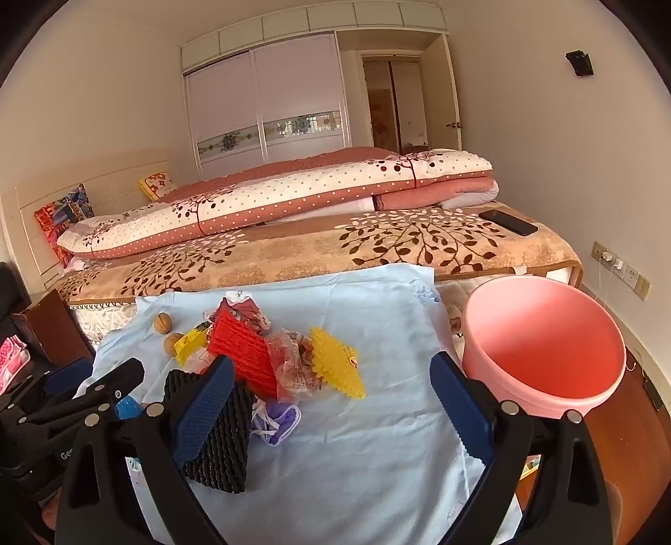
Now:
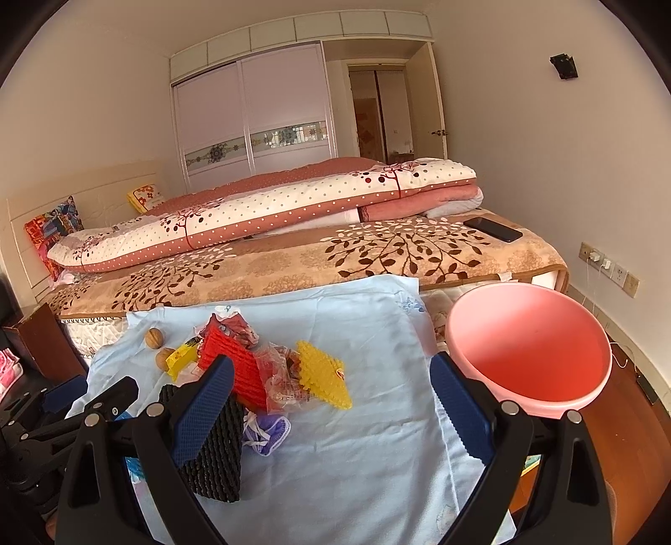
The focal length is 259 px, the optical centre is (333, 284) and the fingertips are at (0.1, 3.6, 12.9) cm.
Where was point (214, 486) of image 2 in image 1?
[219, 477]
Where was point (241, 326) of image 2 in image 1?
[252, 311]
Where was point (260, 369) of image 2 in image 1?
[271, 356]
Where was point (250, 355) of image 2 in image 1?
[261, 340]
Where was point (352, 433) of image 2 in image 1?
[365, 424]
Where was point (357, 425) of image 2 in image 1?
[369, 416]
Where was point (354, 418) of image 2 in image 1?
[367, 408]
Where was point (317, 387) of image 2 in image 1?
[330, 375]
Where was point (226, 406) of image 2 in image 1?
[234, 393]
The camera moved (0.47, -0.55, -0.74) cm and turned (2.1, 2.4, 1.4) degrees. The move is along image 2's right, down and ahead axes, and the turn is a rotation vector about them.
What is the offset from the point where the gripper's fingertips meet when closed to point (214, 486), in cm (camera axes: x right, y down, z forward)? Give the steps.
Match in image 1: (219, 477)
Lens distortion: too large to triangulate
Estimated depth ≈ 13.6 cm
Right of the camera ≈ -9.0 cm
Down from the camera ≈ 15.4 cm
Offset = (right, down, depth) - fingertips = (-9.0, 15.4, 13.6) - (0.1, 3.6, 12.9) = (-9.1, 11.8, 0.7) cm
Between the fingers? no
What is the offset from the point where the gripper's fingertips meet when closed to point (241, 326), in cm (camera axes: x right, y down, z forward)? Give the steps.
Match in image 1: (252, 311)
Lens distortion: small
With the camera's turn undone = (252, 311) rotated by (-2.1, -2.4, -1.4) degrees = (240, 323)
Parallax in y = 323 - 326 = -3 px, too small to triangulate
Estimated depth ≈ 30.4 cm
Right of the camera ≈ -11.4 cm
Down from the camera ≈ 5.1 cm
Offset = (right, down, depth) - fingertips = (-11.4, 5.1, 30.4) - (0.1, 3.6, 12.9) = (-11.5, 1.5, 17.5) cm
Between the fingers? no
